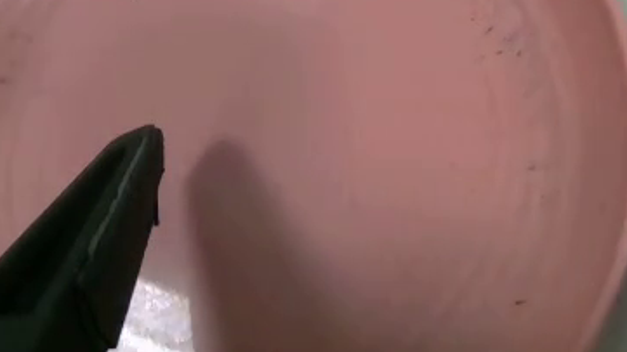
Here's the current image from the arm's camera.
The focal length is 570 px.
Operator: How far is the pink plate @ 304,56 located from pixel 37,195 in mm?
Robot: I'd say 83mm.
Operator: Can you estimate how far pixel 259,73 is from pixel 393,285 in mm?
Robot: I get 68mm.
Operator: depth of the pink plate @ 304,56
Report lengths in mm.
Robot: I'd estimate 155mm.
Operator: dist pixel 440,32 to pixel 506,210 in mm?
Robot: approx 50mm
